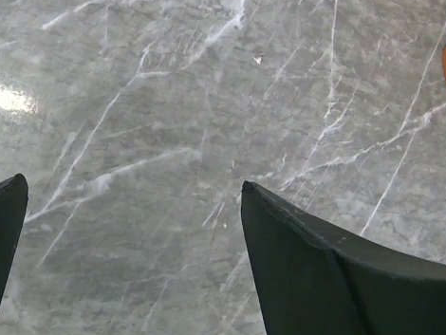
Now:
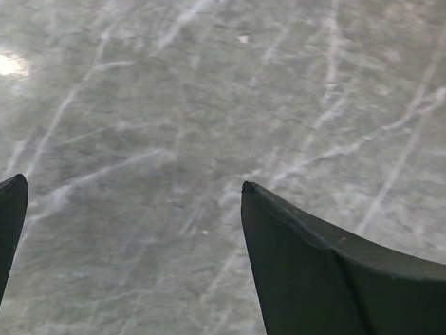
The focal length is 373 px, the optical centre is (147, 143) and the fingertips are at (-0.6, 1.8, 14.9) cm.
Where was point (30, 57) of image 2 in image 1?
[85, 63]
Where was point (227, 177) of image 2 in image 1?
[244, 177]
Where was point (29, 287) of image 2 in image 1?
[71, 263]
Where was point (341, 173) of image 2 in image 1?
[342, 181]
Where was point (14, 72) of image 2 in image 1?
[72, 75]
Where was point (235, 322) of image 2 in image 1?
[251, 313]
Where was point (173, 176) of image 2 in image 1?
[198, 172]
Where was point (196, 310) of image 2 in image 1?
[216, 299]
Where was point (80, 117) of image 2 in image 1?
[123, 115]
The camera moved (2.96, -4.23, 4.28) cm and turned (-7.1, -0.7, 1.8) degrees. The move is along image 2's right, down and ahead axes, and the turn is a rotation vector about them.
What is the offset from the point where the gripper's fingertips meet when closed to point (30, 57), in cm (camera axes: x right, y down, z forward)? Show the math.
Match in image 1: (85, 63)
Lens distortion: small
Without the rotation = (85, 63) rotated by (7.1, 0.7, -1.8) degrees = (84, 15)
Parallax in x = 84 - 30 = 54 px
Pixels from centre = 84 - 147 = -63 px
Depth = (focal length · move right - pixels from centre · move ahead) / parallax = (373 · 2.96 - (-63) · 4.28) / 54 = (1104.08 - (-269.64)) / 54 = 1373.72 / 54 = 25.4 cm
Right of the camera = (x - centre x) · depth / focal length = (30 - 147) · 25.4 / 373 = -8.0 cm
Down from the camera = (y - centre y) · depth / focal length = (57 - 143) · 25.4 / 373 = -5.9 cm
Offset = (right, down, depth) - fingertips = (-8.0, -5.9, 25.4) - (-0.6, 1.8, 14.9) = (-7.4, -7.7, 10.5) cm
Between the fingers? no
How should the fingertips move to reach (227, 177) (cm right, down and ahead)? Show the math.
Match in image 1: (244, 177)
Lens distortion: small
Without the rotation = (244, 177) rotated by (7.1, 0.7, -1.8) degrees = (249, 128)
Parallax in y = 128 - 177 = -49 px
Pixels from centre = 128 - 143 = -15 px
Depth = (focal length · move down - pixels from centre · move ahead) / parallax = (373 · (-4.23) - (-15) · 4.28) / (-49) = (-1577.79 - (-64.2)) / (-49) = -1513.59 / (-49) = 30.9 cm
Right of the camera = (x - centre x) · depth / focal length = (227 - 147) · 30.9 / 373 = 6.6 cm
Down from the camera = (y - centre y) · depth / focal length = (177 - 143) · 30.9 / 373 = 2.8 cm
Offset = (right, down, depth) - fingertips = (6.6, 2.8, 30.9) - (-0.6, 1.8, 14.9) = (7.2, 1.0, 16.0) cm
Between the fingers? no
